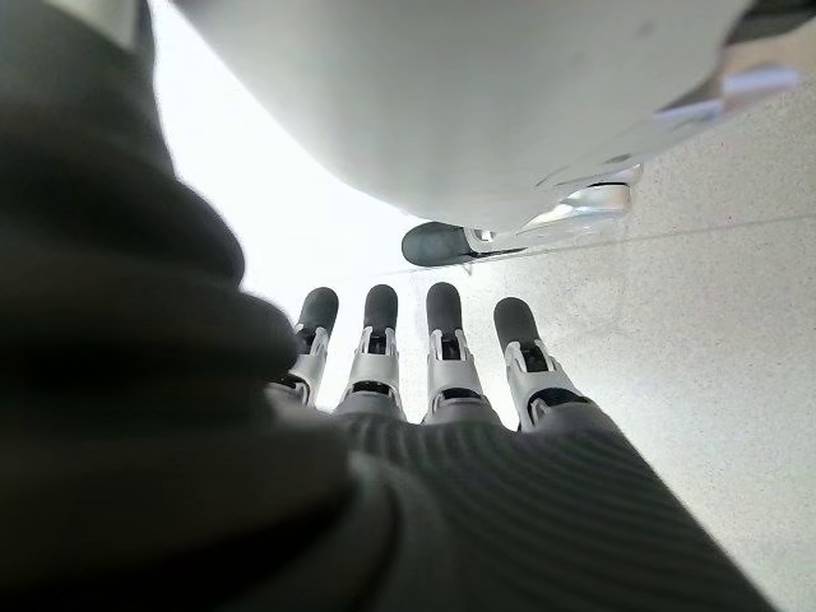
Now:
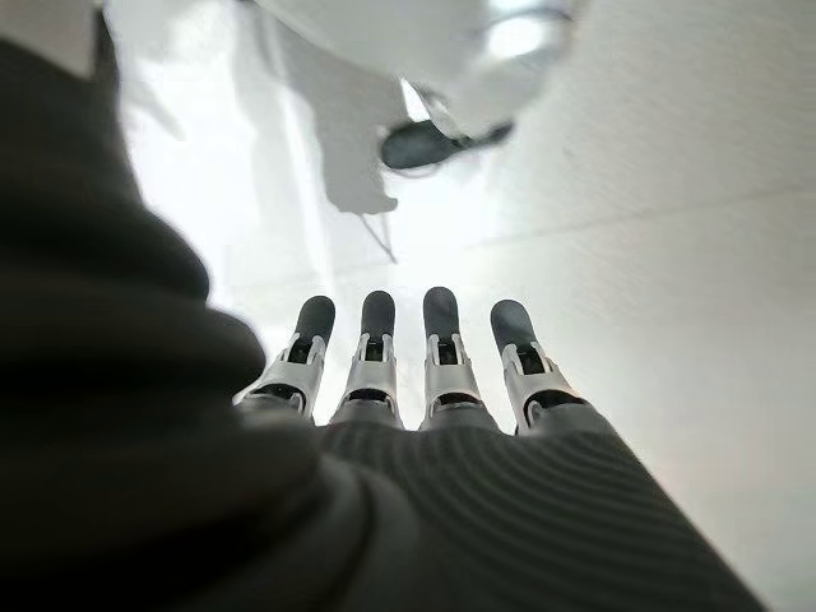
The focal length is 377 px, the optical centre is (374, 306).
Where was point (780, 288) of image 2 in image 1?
[720, 324]
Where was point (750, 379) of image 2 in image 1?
[694, 418]
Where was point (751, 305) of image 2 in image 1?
[687, 341]
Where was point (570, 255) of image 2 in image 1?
[491, 289]
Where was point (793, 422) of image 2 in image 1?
[751, 467]
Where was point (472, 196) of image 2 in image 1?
[395, 234]
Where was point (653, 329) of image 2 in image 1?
[581, 363]
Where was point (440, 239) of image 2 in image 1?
[368, 273]
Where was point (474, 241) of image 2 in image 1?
[400, 275]
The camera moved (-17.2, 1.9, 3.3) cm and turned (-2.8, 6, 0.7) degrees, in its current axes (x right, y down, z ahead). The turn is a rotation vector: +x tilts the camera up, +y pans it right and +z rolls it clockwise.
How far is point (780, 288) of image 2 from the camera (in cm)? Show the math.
Match in image 1: (720, 324)
Lens distortion: too large to triangulate
Depth ≈ 55.4 cm
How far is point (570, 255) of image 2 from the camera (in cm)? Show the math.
Match in image 1: (491, 289)
Lens distortion: small
Without the rotation = (491, 289) rotated by (2.8, -6, -0.7) degrees = (449, 270)
Disparity in x = 449 - 570 = -121 px
Pixels from centre = 449 - 374 = 75 px
Depth = (focal length * move right - pixels from centre * move ahead) / disparity = (377 * (-17.2) - 75 * 3.3) / (-121) = (-6484.4 - 247.5) / (-121) = -6731.9 / (-121) = 55.6 cm
